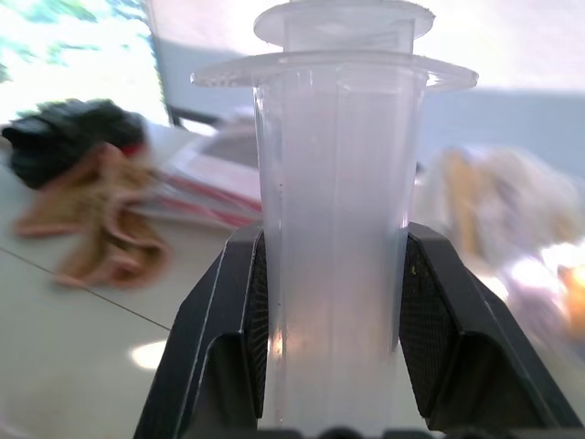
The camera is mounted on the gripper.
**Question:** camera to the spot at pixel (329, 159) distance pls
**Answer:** Its depth is about 7.4 centimeters.

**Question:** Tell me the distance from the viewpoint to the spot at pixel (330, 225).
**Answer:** Maybe 7.7 centimeters.

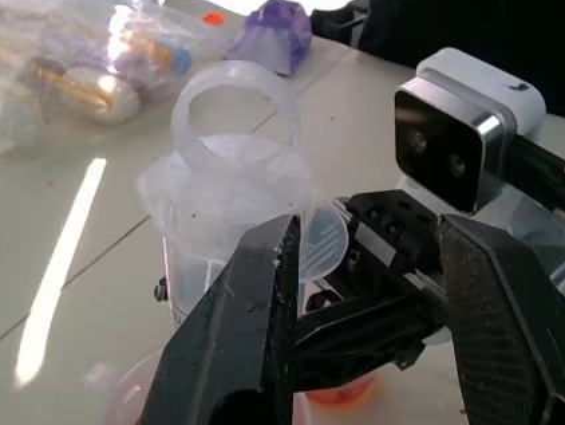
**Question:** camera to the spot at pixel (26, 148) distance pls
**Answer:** Its depth is about 54.4 centimeters.

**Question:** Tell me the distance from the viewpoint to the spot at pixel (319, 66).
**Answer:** Maybe 76.8 centimeters.

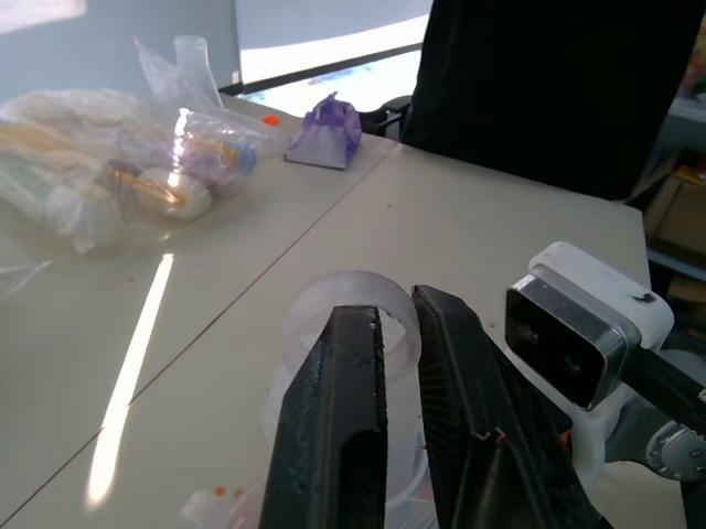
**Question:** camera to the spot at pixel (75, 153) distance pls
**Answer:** Its depth is about 48.7 centimeters.

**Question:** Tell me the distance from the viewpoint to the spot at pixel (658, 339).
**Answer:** Maybe 14.0 centimeters.

